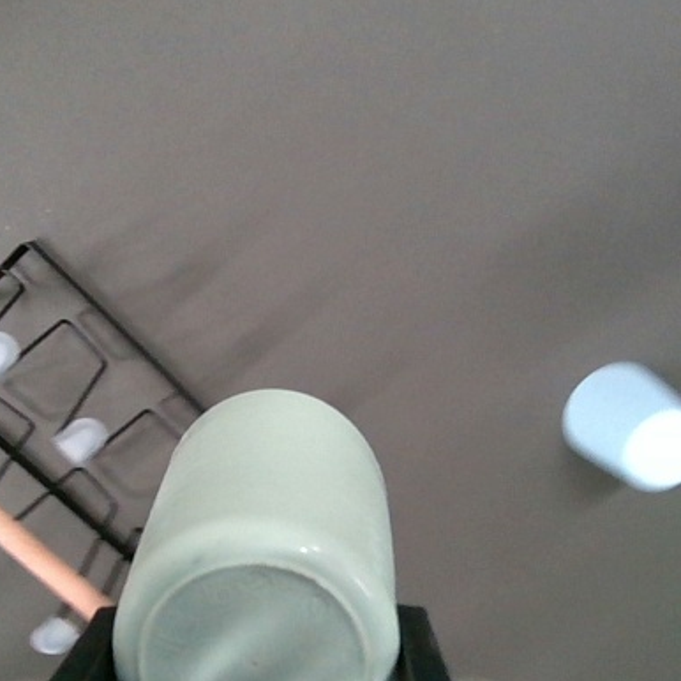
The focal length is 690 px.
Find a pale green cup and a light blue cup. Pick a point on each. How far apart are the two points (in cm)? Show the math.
Pale green cup: at (260, 581), depth ~ 12.5 cm
Light blue cup: at (637, 429), depth ~ 45.2 cm
Gap across the image ~ 23.7 cm
Depth gap = 45.2 - 12.5 = 32.7 cm
Total distance = sqrt(gap across the image**2 + depth gap**2) = sqrt(23.7**2 + 32.7**2) = 40.4 cm
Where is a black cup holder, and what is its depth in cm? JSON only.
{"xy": [14, 450], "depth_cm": 51.5}
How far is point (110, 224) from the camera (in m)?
0.470
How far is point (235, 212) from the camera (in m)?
0.472
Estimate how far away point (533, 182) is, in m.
0.477
